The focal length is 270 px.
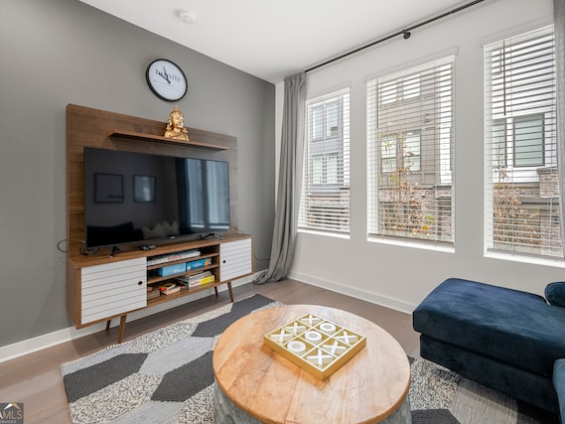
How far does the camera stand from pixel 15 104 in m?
1.86

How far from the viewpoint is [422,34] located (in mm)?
2478

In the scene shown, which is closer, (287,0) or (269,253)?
(287,0)

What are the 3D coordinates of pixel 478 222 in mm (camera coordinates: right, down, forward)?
(1552, 85, 2213)

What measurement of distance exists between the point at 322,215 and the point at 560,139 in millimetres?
2125

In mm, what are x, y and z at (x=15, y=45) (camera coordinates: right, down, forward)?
(-1846, -1153, 1866)

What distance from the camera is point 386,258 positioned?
2.74m

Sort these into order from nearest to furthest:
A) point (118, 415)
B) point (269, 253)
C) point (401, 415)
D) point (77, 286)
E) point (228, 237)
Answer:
point (401, 415), point (118, 415), point (77, 286), point (228, 237), point (269, 253)

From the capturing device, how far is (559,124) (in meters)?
1.81

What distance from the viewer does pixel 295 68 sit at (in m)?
3.31

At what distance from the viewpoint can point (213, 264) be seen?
2.66 m

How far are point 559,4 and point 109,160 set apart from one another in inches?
128

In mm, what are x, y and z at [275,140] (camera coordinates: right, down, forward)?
(-99, -979, 3754)

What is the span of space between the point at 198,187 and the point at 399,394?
225 cm

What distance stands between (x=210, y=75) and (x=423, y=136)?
7.49 feet

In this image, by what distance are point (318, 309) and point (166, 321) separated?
4.92 ft

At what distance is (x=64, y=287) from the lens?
2087 millimetres

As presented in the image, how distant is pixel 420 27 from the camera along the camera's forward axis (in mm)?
2466

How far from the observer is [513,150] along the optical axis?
6.85 feet

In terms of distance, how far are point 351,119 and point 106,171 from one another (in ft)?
7.73

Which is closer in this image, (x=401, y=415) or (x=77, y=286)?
(x=401, y=415)

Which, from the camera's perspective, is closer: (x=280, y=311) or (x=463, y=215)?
(x=280, y=311)

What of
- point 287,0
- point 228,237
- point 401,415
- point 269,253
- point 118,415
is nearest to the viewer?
point 401,415
